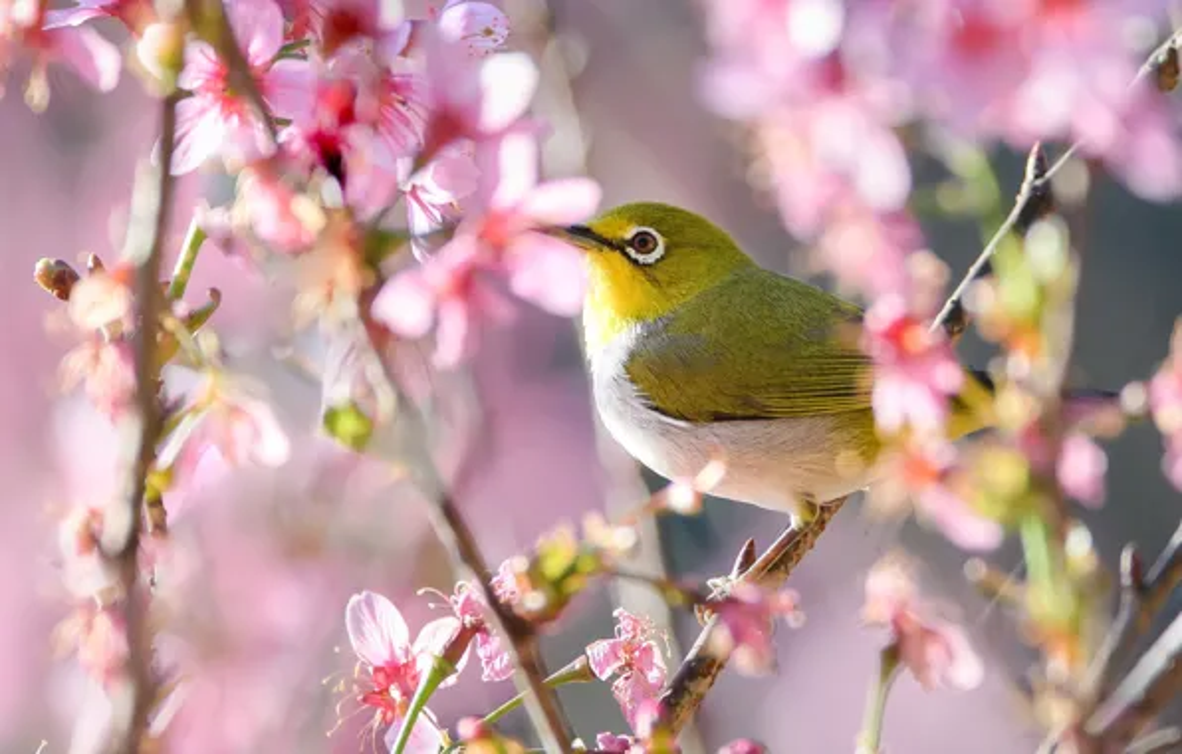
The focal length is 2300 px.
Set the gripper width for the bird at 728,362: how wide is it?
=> 4.2cm
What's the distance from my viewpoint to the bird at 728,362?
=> 41.1cm
